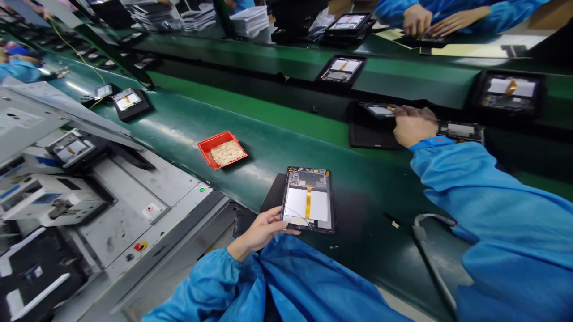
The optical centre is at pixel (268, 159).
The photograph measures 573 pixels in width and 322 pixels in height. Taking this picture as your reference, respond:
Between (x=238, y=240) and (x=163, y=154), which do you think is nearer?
(x=238, y=240)

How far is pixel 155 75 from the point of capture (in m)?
0.844

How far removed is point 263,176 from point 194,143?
0.338 meters

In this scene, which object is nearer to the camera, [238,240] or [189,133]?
[238,240]

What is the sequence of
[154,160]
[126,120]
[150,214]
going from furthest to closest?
[126,120] → [154,160] → [150,214]

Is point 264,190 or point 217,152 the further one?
point 217,152

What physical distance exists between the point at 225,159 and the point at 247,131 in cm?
16.9

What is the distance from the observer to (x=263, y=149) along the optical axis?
49.0cm

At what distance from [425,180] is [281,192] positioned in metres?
0.304

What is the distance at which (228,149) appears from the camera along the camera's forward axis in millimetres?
501

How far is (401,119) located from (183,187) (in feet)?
2.360

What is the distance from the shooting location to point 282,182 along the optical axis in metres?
0.401

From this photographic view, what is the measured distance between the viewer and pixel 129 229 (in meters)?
0.497

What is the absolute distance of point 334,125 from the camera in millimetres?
493

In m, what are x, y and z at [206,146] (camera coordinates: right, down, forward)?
(-0.227, -0.064, 0.517)

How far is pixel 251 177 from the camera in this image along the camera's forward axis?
0.457m

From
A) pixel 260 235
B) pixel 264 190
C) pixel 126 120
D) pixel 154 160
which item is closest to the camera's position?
pixel 260 235

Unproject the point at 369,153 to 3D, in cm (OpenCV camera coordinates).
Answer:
(30.5, -2.5, 43.0)

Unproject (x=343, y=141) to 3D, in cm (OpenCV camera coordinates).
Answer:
(24.2, -7.8, 46.1)

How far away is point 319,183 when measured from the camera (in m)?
0.387

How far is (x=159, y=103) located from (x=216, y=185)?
2.202 feet

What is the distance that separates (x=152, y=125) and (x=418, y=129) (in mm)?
950

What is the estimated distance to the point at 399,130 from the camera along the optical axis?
0.343 metres
